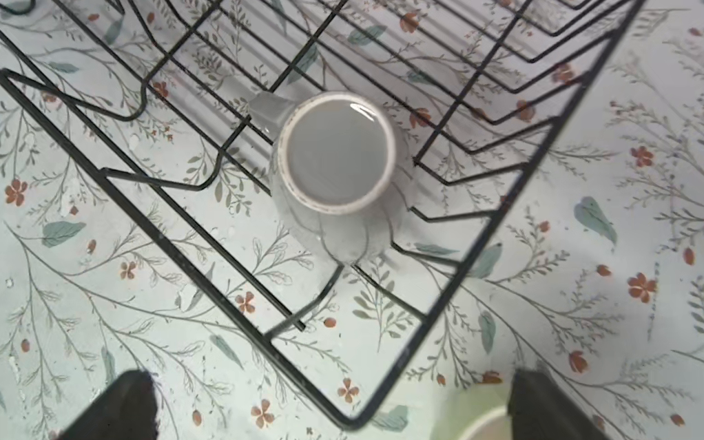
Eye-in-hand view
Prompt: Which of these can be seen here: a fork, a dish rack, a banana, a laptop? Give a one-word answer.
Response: Rack

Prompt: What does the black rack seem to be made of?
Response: It seems to be made of coated metal wire.

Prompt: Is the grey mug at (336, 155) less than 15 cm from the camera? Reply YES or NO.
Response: NO

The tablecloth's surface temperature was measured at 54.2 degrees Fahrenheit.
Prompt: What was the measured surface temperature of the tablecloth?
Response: 54.2 degrees Fahrenheit

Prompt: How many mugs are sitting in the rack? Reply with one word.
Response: One

